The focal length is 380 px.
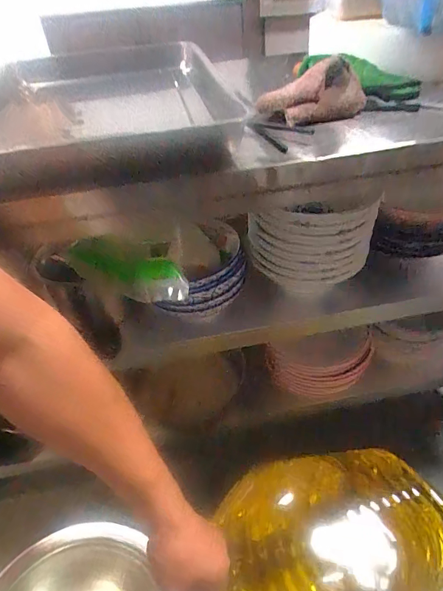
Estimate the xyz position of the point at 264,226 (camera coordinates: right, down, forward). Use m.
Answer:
(0.071, -0.113, 0.631)

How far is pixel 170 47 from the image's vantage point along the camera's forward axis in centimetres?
64.7

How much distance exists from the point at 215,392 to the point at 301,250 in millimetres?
353

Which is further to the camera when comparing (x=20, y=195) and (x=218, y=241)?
(x=218, y=241)

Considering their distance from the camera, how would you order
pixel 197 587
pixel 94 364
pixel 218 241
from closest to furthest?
pixel 94 364 < pixel 197 587 < pixel 218 241

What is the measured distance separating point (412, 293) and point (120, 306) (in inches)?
21.65

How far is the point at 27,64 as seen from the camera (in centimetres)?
77.1

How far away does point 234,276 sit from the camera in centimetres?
60.9

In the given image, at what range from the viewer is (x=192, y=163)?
1.354 feet

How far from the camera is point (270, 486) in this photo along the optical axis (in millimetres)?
634

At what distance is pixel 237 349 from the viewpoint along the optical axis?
2.414 ft

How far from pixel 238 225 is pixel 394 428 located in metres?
0.86

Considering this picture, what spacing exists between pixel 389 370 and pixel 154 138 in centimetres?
82.1

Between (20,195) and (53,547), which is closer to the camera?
(20,195)

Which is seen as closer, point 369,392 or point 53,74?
point 53,74

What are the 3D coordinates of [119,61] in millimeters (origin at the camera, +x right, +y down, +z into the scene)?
(-200, -457, 748)

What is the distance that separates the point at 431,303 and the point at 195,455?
58.7 cm

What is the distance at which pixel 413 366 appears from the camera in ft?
3.04

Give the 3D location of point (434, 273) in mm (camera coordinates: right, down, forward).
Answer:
(410, -43, 734)

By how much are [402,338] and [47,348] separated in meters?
0.79

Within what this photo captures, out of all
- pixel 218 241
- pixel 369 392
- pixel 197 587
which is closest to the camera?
pixel 197 587

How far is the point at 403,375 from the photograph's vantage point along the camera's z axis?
95.0cm

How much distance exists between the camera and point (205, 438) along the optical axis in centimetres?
85.7
